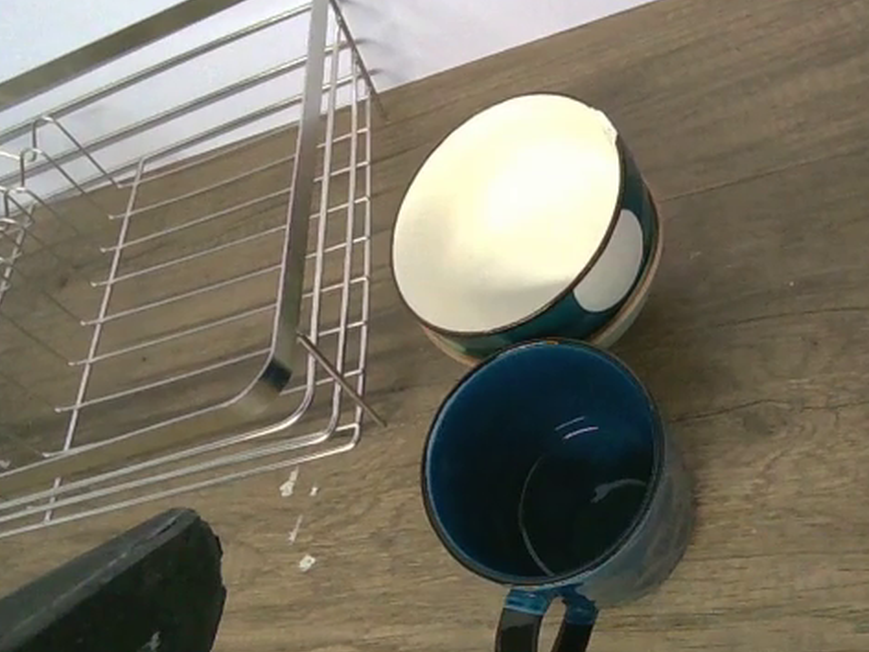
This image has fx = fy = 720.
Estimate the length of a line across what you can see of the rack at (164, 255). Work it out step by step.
True span: about 30.6 cm
Edges: (169, 8), (169, 494)
Span in the image = 494 - 8 = 486 px
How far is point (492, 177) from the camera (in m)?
0.320
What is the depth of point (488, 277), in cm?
29.4
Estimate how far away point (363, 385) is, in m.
0.367
